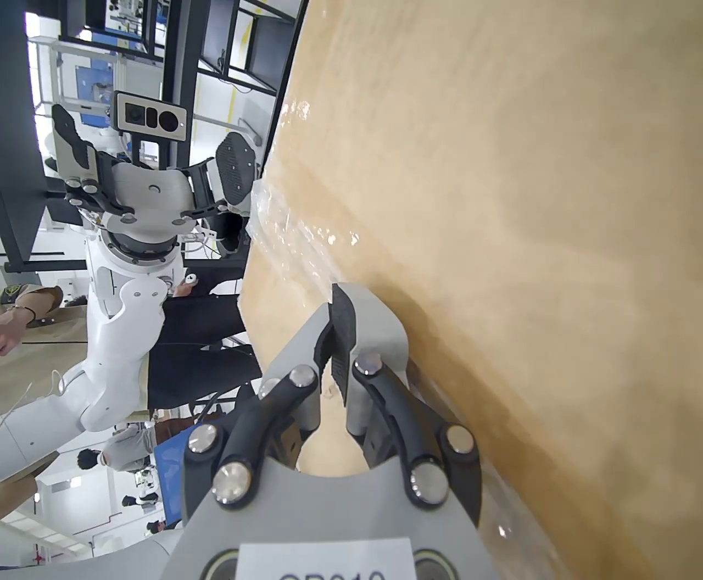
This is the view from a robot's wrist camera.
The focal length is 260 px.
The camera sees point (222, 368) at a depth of 32.6 in.
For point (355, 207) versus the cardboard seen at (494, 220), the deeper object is point (355, 207).
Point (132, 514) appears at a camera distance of 147.1 in.
